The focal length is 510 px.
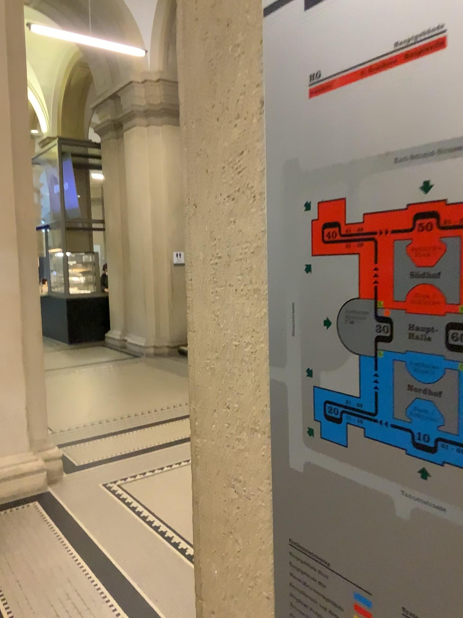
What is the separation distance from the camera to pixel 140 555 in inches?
112

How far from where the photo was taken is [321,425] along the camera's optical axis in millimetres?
542

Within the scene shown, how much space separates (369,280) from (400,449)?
154 millimetres

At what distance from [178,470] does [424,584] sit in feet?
12.0

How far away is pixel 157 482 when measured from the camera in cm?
372

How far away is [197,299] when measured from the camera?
2.40 ft

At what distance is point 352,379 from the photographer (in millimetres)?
509

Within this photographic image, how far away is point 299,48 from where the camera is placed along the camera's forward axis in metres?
0.53

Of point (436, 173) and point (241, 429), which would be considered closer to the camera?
point (436, 173)

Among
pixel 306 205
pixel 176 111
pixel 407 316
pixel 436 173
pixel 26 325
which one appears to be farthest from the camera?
pixel 26 325

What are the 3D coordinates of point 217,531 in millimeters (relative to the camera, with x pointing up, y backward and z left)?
(-332, -747, 20)

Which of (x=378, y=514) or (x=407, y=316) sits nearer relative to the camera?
(x=407, y=316)

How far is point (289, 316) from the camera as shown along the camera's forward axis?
569mm

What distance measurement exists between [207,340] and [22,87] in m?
3.64

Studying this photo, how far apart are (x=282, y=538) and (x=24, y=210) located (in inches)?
140

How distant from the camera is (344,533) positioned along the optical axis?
0.53m

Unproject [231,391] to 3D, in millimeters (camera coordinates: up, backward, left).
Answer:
(-119, -691, -1)

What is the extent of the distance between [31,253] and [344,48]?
3581mm

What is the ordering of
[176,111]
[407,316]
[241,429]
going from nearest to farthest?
[407,316] → [241,429] → [176,111]

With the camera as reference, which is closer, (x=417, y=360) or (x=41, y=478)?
(x=417, y=360)

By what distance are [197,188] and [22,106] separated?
349 centimetres

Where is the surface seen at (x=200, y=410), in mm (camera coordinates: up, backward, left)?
(-157, -747, 44)

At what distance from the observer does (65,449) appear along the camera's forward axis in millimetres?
4363
